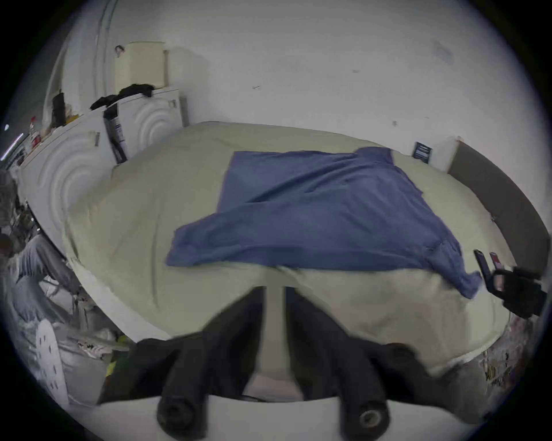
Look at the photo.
From where the picture was taken, the surface at (387, 222) is about 11 inches away.
The surface at (224, 178) has a depth from the camera of 15 inches.
Between the surface at (290, 266) and the surface at (140, 258), the distance is 10 inches.
In this image, the depth of the surface at (342, 143) is roughly 28 inches.
Judging by eye, the surface at (290, 266) is 9 inches from the camera.
From where the picture was taken, the surface at (318, 134) is about 32 inches away.
Measured in 3D, the distance from the surface at (387, 222) to the surface at (318, 134) is 28 inches.
